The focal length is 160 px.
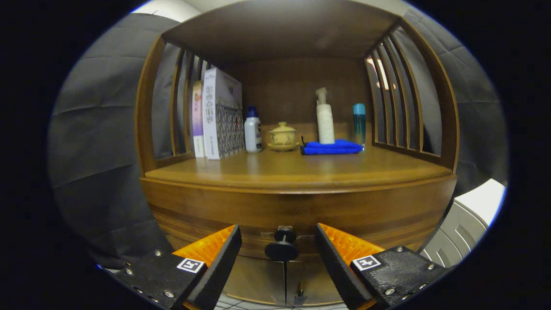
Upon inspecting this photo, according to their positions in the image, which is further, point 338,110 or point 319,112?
point 338,110

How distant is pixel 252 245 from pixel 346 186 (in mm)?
158

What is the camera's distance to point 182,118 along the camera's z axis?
0.343 metres

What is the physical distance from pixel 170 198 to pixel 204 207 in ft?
0.230

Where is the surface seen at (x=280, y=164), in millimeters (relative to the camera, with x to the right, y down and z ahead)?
(9, 19, 266)

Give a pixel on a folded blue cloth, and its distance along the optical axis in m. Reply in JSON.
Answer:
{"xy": [331, 147], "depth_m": 0.333}

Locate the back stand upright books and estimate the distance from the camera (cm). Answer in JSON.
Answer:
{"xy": [218, 117], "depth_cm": 32.8}

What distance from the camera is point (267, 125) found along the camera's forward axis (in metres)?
0.509

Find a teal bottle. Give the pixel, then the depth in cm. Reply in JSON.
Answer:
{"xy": [359, 122], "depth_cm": 38.0}

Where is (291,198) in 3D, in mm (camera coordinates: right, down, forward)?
(18, 56, 170)

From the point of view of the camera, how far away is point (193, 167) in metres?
0.272

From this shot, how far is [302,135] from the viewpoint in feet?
1.628

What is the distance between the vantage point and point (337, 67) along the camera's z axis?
0.437m

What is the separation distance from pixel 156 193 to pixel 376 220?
0.344m

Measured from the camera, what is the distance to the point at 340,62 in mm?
431

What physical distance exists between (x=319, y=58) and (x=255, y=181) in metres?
0.524

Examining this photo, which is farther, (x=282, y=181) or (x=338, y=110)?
(x=338, y=110)

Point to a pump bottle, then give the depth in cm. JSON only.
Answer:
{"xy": [324, 117], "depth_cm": 40.4}

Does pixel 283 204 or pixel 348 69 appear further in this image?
pixel 348 69

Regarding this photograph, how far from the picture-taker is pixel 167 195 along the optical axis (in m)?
0.206

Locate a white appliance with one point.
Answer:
[465,221]

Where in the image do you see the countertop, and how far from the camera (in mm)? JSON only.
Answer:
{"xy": [300, 170], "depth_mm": 225}

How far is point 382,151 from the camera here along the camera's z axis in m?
0.339
